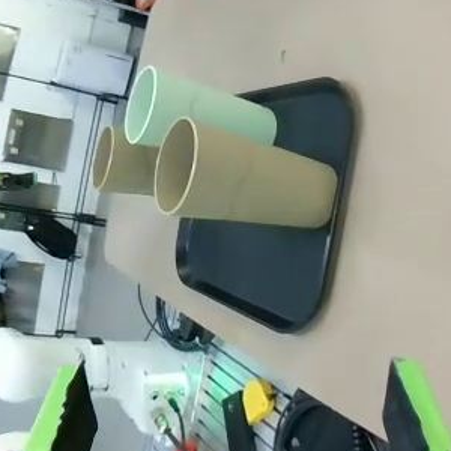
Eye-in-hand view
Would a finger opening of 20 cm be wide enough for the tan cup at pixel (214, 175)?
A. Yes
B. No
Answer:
A
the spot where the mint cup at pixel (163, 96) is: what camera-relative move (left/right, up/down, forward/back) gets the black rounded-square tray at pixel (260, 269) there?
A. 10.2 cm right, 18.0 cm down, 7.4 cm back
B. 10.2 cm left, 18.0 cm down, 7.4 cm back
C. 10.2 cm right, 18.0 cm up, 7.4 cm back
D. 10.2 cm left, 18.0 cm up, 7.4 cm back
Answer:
D
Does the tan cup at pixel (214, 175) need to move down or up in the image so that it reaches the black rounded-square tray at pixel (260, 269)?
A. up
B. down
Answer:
B
